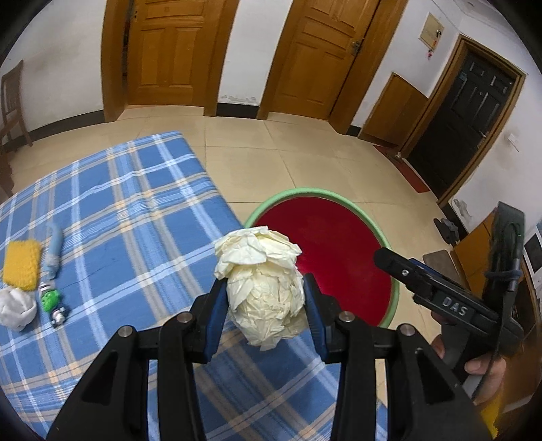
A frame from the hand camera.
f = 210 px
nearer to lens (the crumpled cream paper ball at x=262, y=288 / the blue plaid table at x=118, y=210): The crumpled cream paper ball.
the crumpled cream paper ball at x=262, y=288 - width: 4.0 cm.
